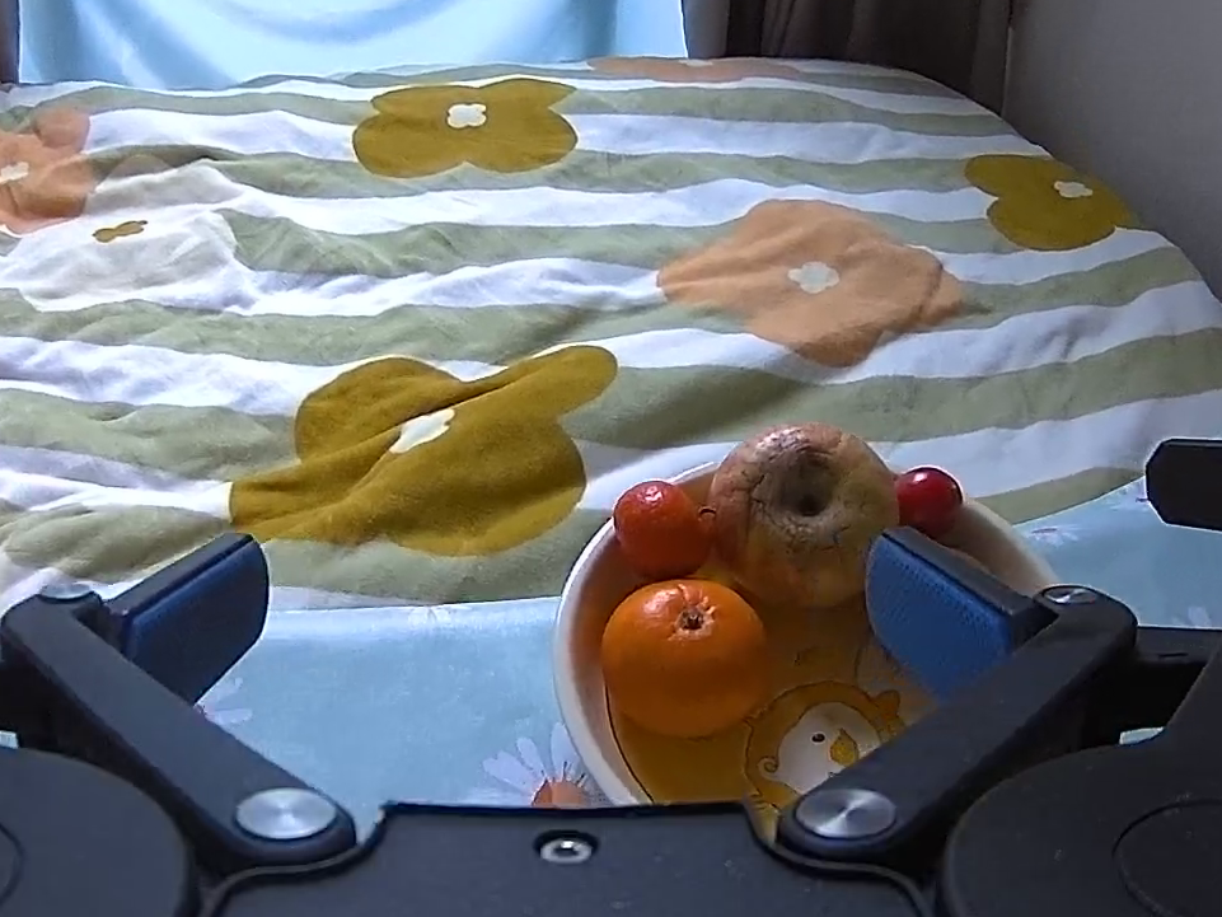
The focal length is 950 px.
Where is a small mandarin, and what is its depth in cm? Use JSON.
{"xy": [661, 529], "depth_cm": 32.8}
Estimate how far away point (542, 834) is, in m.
0.061
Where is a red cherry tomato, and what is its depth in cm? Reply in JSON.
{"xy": [928, 497], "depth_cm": 34.6}
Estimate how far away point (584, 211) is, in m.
0.967
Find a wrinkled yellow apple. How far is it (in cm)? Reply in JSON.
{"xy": [792, 520], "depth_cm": 32.4}
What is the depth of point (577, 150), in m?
1.050
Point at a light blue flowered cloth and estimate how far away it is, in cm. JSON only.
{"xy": [392, 698], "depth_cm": 32.6}
